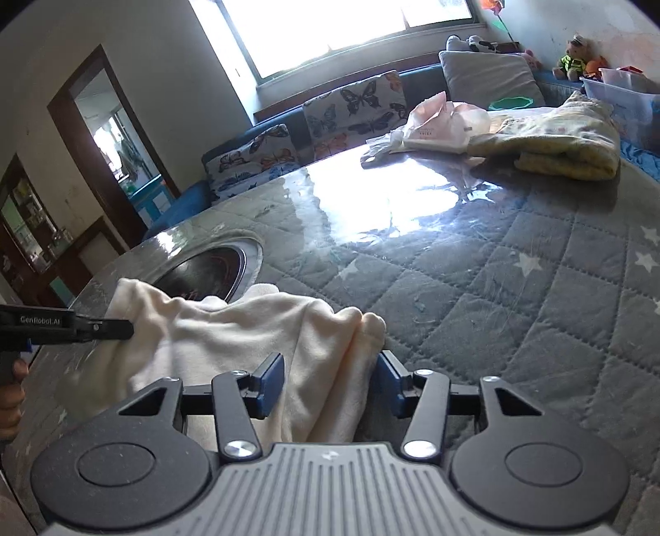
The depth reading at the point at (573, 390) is 4 in.
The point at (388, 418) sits 5 in from the camera.
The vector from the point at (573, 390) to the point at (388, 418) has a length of 4 in.
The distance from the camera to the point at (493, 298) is 7 in.
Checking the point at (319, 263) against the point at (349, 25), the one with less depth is the point at (319, 263).
